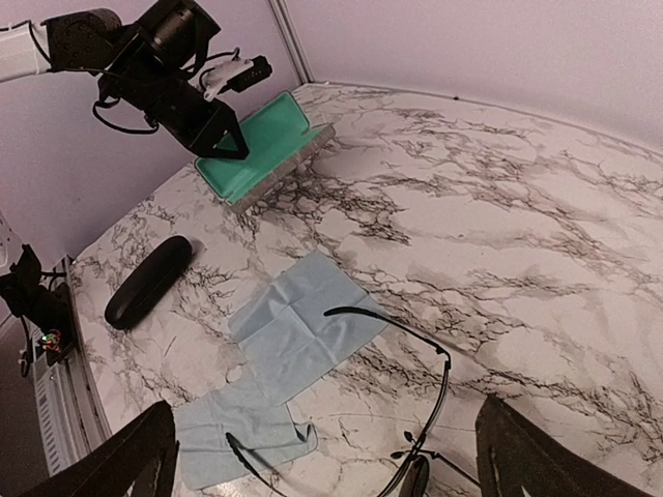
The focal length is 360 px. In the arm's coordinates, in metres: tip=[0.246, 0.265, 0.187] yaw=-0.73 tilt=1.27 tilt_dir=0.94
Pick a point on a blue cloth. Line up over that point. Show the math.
Blue cloth: pixel (291, 344)
Where the gripper would land: (393, 483)
Error right in the image ≈ -0.088 m
Error up in the image ≈ 0.143 m
Image right, in the arm's axes = (cos(yaw), sin(yaw)) = (cos(-0.73), sin(-0.73)) = (0.745, -0.667)
Image up, in the arm's axes = (-sin(yaw), cos(yaw)) = (0.667, 0.745)
Move = error right * image right + error up * image up = -0.088 * (0.745, -0.667) + 0.143 * (0.667, 0.745) = (0.030, 0.165) m
New position = tip + move = (0.246, 0.265) + (0.030, 0.165) = (0.276, 0.430) m
Length of the move = sqrt(0.030^2 + 0.165^2) = 0.168 m
Lined up to begin with (within 0.02 m)? 0.168 >= 0.02, so no
